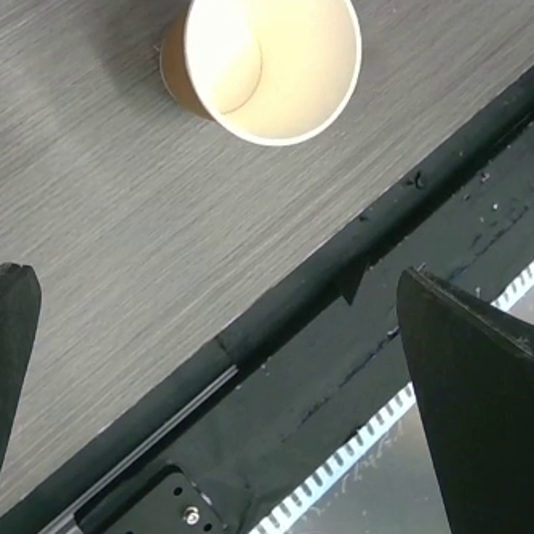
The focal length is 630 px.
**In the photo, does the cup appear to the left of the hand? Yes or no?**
No.

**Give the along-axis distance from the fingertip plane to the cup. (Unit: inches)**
7.4

